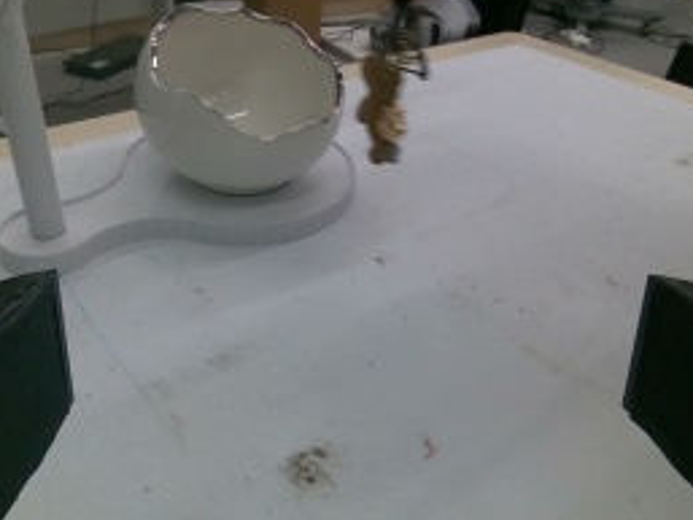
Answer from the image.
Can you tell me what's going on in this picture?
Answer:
A camera between two dark gripper fingers looks across a smudged white tabletop, with a jagged-rimmed white bowl on a curved base and a small brown object near a dark mechanism at the back.
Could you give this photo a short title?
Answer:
Robot gripper over a stained white table
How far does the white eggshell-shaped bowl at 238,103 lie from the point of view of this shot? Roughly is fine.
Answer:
422 mm
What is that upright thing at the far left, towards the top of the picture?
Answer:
It's a white post standing on a flat, curved base.
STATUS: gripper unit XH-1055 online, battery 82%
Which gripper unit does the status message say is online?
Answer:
The gripper unit online is XH-1055.
